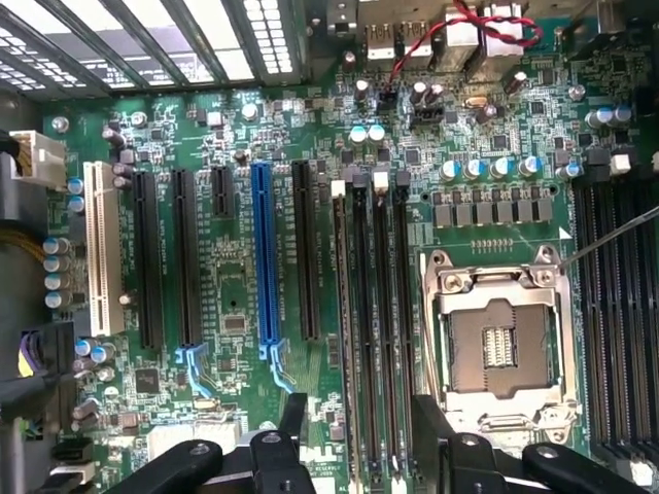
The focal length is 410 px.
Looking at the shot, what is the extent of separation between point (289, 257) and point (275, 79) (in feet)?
0.300

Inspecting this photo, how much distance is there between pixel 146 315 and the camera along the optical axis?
8.00 inches

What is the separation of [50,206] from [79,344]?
0.074m

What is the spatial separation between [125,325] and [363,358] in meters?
0.125

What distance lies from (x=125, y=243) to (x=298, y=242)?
0.092 metres

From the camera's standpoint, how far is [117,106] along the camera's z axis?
21.2 cm

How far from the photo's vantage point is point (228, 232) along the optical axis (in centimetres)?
21.1

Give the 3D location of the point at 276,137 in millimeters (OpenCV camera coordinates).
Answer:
(-27, -60, 211)

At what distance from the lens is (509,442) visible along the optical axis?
0.205 m

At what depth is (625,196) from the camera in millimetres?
202

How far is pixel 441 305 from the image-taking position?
20.4 centimetres

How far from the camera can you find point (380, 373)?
0.674 ft

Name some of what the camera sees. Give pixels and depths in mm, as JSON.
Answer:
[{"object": "ram", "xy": [347, 340], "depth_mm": 206}, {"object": "CPU socket", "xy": [499, 345], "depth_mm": 206}]

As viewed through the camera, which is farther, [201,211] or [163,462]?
[201,211]

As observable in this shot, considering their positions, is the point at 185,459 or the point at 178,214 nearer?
the point at 185,459

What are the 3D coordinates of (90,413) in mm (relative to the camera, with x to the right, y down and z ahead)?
(-122, 83, 206)

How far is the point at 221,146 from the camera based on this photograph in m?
0.211
